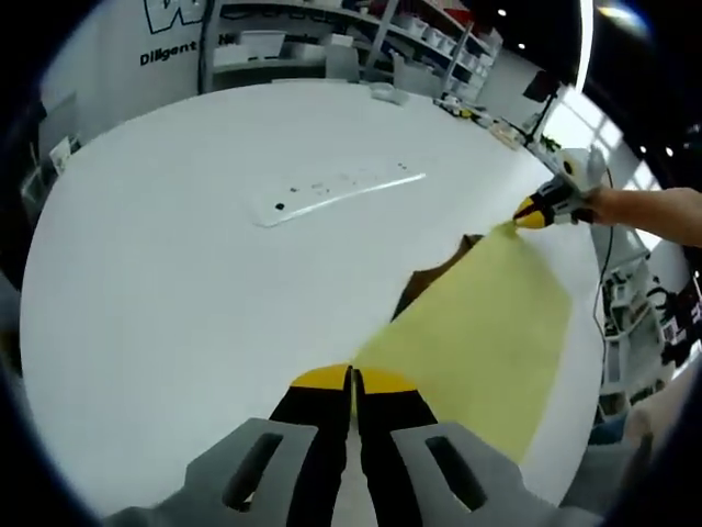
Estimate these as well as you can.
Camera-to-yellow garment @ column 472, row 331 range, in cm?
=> About 21 cm.
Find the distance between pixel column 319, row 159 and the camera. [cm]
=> About 32 cm.
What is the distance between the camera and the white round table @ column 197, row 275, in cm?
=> About 17 cm.
